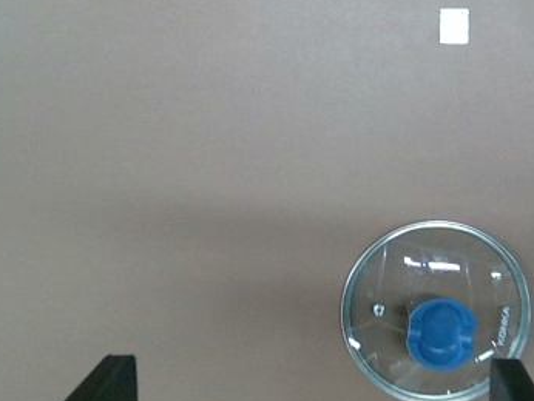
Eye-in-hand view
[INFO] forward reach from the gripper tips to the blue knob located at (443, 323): 12.7 in
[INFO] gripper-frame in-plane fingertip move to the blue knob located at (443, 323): right: 3.3 in, then down: 4.5 in
